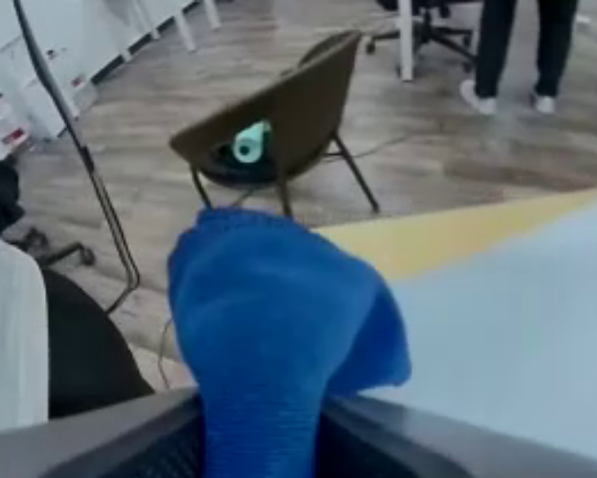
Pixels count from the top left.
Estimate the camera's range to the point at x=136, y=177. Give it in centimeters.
163.6 centimeters from the camera.

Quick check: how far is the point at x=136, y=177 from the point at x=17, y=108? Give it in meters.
Roughly 1.430 meters.

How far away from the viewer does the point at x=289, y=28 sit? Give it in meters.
Close to 2.570 meters.

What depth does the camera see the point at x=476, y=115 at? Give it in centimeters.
Maybe 150.2 centimeters.

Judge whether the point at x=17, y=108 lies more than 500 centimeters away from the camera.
No.

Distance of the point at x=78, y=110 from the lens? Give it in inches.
I'd say 92.3 inches.

